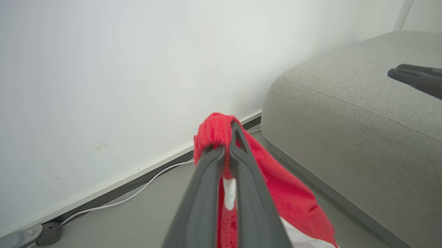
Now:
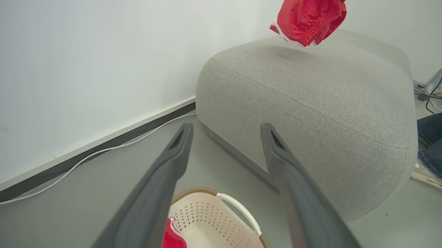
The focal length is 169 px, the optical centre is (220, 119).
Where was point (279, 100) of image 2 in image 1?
[374, 122]
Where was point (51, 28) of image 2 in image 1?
[146, 60]
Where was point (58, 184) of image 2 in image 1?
[139, 194]
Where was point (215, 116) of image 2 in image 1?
[287, 136]
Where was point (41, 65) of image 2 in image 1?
[137, 92]
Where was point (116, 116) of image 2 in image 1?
[188, 134]
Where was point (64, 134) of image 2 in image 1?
[147, 150]
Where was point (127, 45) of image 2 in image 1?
[202, 69]
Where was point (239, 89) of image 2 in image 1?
[320, 108]
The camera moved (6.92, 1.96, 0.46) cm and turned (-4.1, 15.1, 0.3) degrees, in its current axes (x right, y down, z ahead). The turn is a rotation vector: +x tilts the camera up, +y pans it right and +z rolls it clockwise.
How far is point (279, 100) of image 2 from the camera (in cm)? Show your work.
Same point in image 1: (374, 122)
Lens distortion: too large to triangulate
Estimated depth ≈ 34.8 cm
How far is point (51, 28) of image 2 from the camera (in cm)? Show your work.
Same point in image 1: (146, 60)
Lens distortion: too large to triangulate
Estimated depth ≈ 30.0 cm
